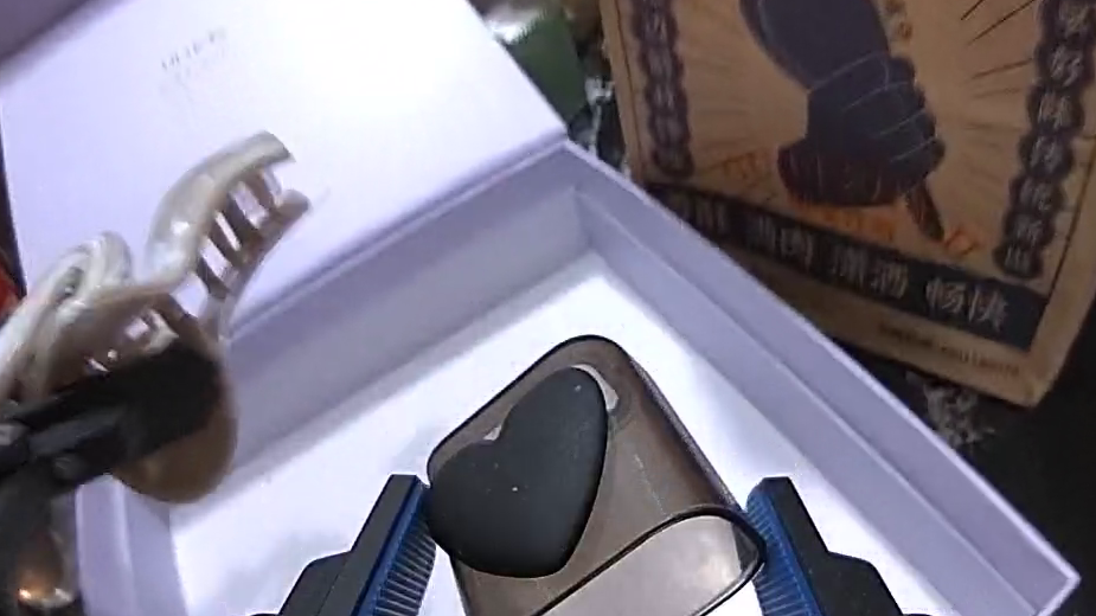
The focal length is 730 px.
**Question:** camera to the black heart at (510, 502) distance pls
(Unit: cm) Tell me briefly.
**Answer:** The camera sees the black heart at (510, 502) at a depth of 9.6 cm.

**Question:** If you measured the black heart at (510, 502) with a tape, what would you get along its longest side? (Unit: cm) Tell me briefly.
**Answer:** The actual length of the black heart at (510, 502) is close to 2.9 cm.

